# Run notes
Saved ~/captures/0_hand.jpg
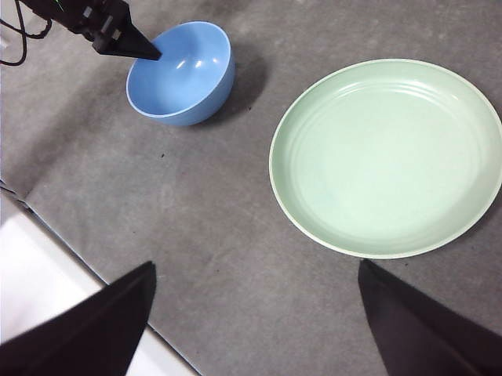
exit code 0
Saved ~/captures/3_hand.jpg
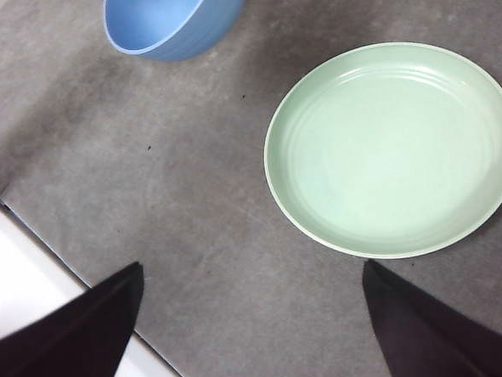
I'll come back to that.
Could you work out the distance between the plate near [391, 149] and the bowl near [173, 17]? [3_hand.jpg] 0.272m
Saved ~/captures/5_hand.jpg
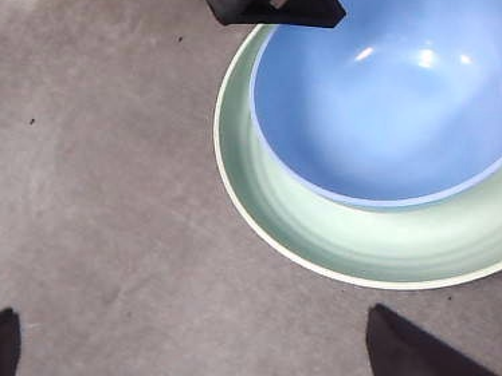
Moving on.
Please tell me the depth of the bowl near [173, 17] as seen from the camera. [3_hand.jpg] 0.420m
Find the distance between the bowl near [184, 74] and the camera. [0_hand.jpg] 0.475m
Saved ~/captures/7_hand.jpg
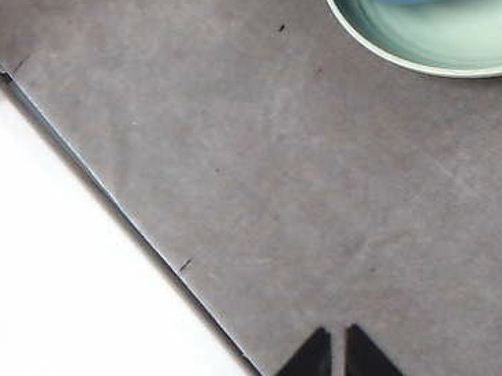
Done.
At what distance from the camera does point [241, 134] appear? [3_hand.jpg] 0.403m
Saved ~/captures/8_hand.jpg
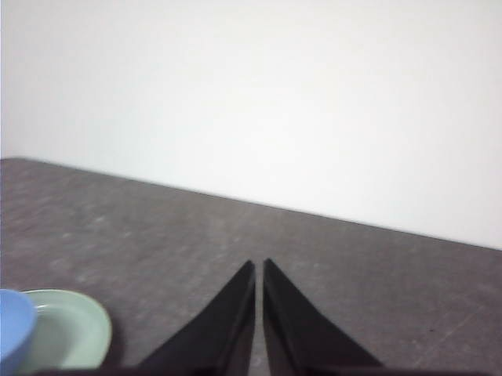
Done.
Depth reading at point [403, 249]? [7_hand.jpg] 0.312m
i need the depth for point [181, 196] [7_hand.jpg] 0.388m
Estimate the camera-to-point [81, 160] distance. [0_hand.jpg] 0.485m
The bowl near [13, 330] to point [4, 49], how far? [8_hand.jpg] 0.723m
